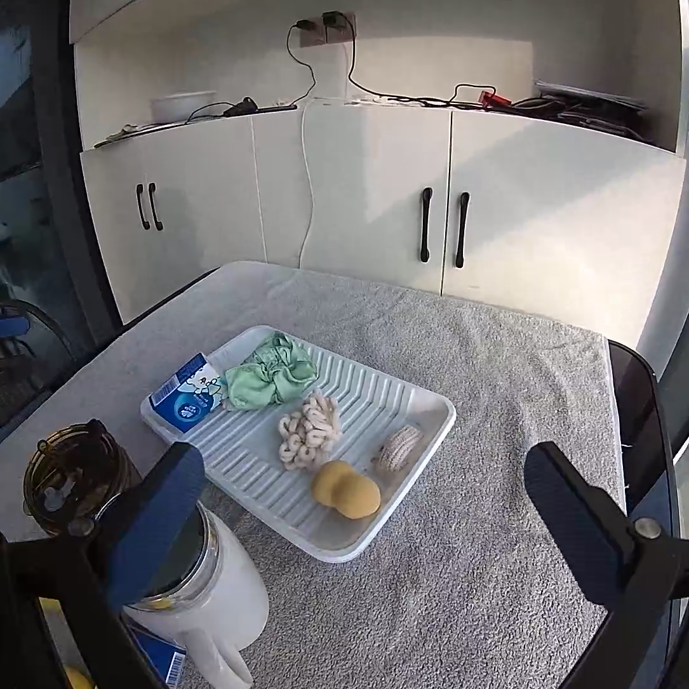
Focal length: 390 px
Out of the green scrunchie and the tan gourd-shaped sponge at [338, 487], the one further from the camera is the green scrunchie.
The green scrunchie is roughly 0.06 m across.
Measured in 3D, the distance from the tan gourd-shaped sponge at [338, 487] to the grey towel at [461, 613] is 0.14 m.
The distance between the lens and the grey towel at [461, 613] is 0.22 m.
